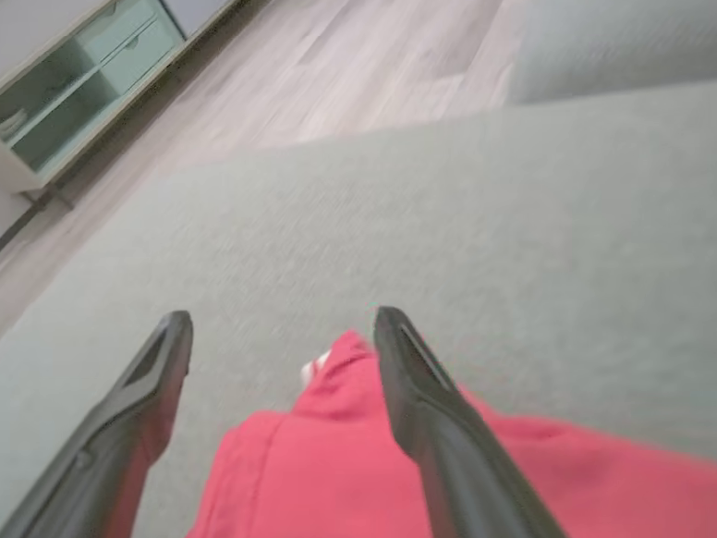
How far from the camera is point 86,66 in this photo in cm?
178.0

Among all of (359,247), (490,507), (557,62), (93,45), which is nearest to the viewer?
(490,507)

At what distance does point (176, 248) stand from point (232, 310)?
0.126 metres

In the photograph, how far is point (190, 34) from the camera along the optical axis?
2.143 m

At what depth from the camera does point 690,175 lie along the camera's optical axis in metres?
0.224

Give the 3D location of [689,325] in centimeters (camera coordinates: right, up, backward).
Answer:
(11.2, -2.0, -17.4)

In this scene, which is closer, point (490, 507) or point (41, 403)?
point (490, 507)

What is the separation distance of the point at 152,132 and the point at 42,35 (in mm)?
679

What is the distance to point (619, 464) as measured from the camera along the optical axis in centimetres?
13.2

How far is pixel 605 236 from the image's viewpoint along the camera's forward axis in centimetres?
21.4

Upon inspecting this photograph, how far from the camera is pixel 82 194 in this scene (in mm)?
1808

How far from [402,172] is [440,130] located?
0.170 ft

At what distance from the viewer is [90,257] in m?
0.453

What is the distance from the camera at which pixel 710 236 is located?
0.197m

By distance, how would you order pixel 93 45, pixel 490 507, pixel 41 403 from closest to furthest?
pixel 490 507 → pixel 41 403 → pixel 93 45

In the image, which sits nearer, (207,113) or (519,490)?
(519,490)

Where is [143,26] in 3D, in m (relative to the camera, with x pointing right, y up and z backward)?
(-0.954, 1.093, -1.931)

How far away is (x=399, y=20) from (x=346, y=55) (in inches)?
7.98

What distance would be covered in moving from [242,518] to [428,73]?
124.8 centimetres

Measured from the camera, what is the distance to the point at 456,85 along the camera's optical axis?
1135 mm

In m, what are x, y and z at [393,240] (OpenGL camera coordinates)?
(0.019, 0.016, -0.266)

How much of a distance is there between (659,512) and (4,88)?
2.154 m

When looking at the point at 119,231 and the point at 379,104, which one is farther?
the point at 379,104
